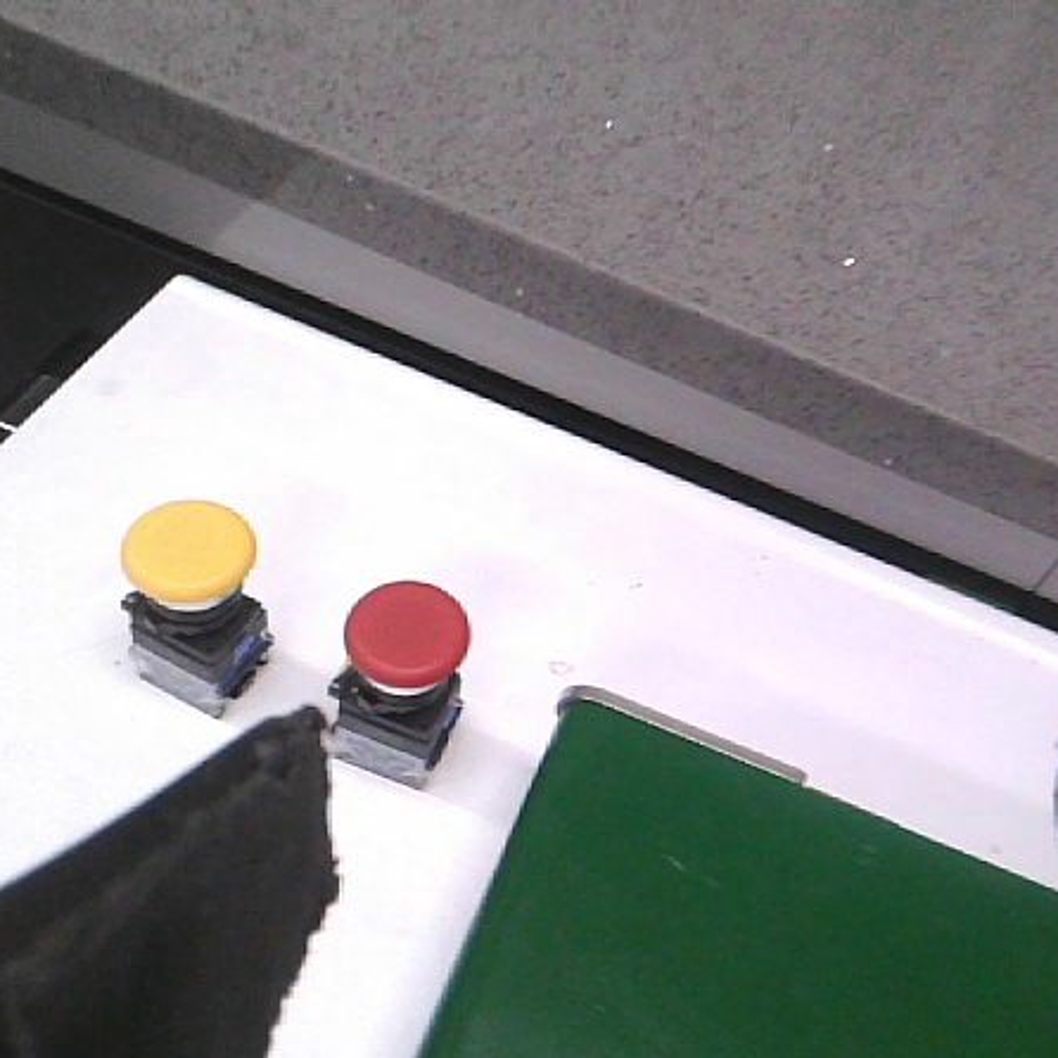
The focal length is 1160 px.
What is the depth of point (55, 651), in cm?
40.6
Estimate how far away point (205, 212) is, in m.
0.51
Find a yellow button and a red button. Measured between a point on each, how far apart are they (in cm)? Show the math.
Yellow button: at (190, 551), depth ~ 35.9 cm
Red button: at (406, 629), depth ~ 36.0 cm
Offset across the image ~ 7.0 cm
Depth offset = 36.0 - 35.9 = 0.1 cm
Straight-line distance = sqrt(offset across the image**2 + depth offset**2) = sqrt(7.0**2 + 0.1**2) = 7.0 cm
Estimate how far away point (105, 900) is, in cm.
7.3
